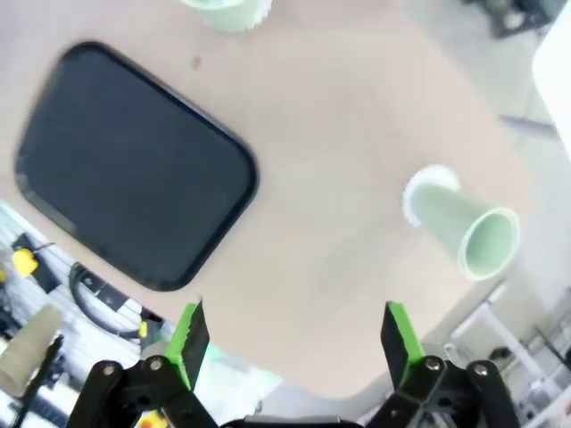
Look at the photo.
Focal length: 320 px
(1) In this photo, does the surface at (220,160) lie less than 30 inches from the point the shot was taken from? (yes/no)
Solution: yes
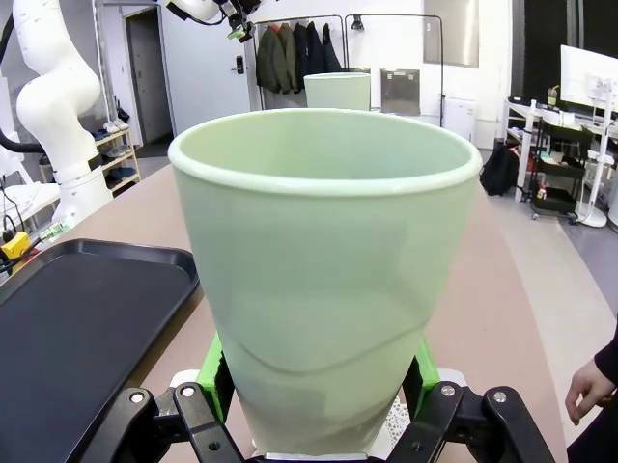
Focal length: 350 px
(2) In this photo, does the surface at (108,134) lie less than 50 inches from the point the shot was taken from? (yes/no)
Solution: no
